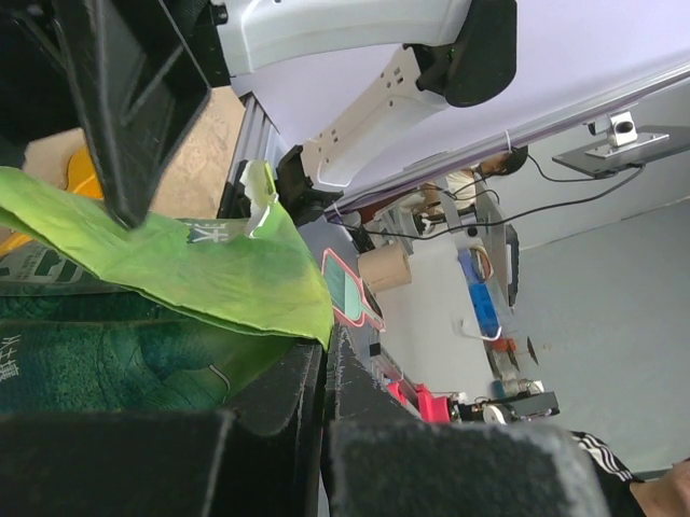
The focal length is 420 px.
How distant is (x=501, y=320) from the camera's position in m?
2.846

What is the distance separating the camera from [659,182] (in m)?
2.646

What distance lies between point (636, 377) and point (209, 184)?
2.698 m

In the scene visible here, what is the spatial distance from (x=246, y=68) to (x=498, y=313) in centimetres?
283.5

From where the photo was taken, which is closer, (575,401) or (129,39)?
(129,39)

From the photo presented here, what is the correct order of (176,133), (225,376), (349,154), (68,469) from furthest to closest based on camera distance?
(349,154)
(176,133)
(225,376)
(68,469)

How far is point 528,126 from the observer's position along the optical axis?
0.820 metres

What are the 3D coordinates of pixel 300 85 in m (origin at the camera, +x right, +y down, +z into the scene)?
(-0.095, -0.324, 0.767)

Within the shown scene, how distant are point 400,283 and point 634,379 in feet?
6.866

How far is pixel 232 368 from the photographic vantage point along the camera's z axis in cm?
14.5

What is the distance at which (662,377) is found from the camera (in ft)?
7.685

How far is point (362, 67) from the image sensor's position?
0.746 m

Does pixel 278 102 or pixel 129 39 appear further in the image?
pixel 278 102

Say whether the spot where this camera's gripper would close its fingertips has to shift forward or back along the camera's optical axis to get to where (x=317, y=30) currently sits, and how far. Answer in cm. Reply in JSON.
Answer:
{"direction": "forward", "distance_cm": 15.0}

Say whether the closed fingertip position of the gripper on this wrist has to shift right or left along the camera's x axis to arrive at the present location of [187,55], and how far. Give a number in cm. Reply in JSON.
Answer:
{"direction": "left", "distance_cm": 6.2}

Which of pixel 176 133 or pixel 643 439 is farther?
pixel 643 439

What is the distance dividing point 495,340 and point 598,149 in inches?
83.26

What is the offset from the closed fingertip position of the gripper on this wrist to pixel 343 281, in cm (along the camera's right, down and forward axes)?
(-0.9, 1.6, 72.0)

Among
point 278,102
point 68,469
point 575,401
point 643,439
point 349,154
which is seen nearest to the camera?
point 68,469

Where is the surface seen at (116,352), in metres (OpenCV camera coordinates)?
(-0.084, 0.033, 0.149)

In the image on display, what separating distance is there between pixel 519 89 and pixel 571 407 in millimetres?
2262

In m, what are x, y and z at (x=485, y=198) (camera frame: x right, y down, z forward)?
(0.270, -0.128, 0.848)

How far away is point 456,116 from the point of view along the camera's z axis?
81.4 cm

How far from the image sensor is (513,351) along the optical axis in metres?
2.712

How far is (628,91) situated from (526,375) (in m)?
2.202

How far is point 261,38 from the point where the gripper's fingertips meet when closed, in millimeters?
233

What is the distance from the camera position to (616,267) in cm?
273.3
